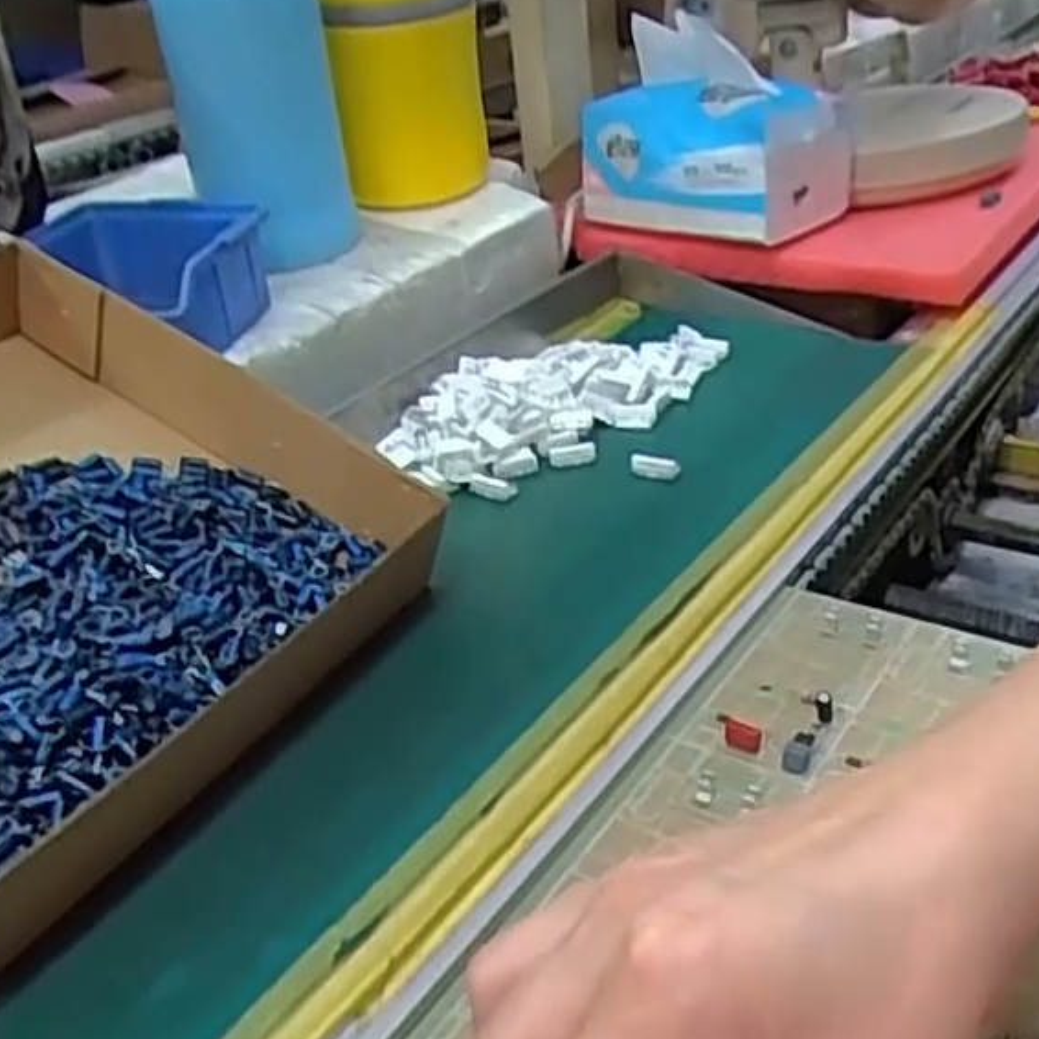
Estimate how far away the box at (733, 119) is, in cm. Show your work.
Endpoints: (581, 134), (848, 134)
True span ≈ 15.8 cm
Apparent span = 848 - 581 = 267 px
Focal length ≈ 1220 px
Distance = focal length × true span / apparent span = 1220 × 15.8 / 267 = 72.2 cm
